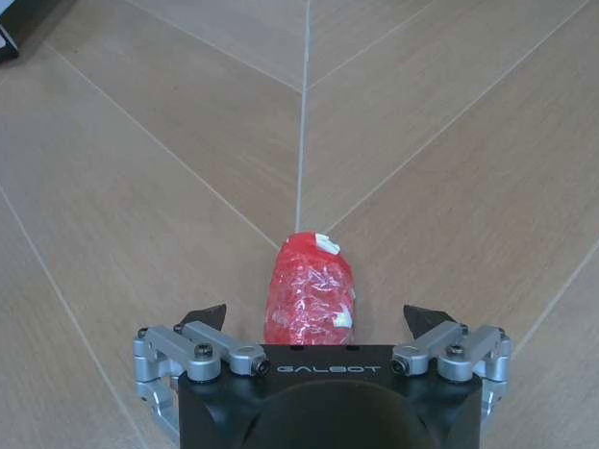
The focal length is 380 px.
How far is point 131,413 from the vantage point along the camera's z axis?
22.4cm

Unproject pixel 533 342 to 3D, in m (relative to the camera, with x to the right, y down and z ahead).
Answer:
(0.136, 0.069, 0.218)

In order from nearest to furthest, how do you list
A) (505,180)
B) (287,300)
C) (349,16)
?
(287,300) → (505,180) → (349,16)

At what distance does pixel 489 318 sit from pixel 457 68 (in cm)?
26.1

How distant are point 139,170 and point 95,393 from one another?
19.7 cm

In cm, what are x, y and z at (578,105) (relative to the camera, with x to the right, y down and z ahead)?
(24.0, -10.3, 32.3)

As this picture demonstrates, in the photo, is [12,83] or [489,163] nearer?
[489,163]

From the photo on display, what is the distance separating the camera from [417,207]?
284 mm

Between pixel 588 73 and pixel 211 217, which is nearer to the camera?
pixel 211 217

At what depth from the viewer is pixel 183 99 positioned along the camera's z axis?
1.339 ft

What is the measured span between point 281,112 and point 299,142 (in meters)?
0.051

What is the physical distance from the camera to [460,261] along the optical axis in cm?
25.3

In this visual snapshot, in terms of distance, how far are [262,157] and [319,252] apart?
14.3 cm

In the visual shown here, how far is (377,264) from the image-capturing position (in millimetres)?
260

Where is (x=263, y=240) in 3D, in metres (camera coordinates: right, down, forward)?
(-0.027, 0.012, 0.285)

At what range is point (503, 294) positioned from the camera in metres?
0.236

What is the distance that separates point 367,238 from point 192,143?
197 millimetres

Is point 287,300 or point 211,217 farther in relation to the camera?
point 211,217

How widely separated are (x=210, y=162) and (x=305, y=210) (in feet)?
0.354

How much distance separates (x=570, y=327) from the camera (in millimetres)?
220

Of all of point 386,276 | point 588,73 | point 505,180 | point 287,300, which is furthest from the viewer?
point 588,73

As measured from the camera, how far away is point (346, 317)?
0.696 feet

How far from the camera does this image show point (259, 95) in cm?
39.4
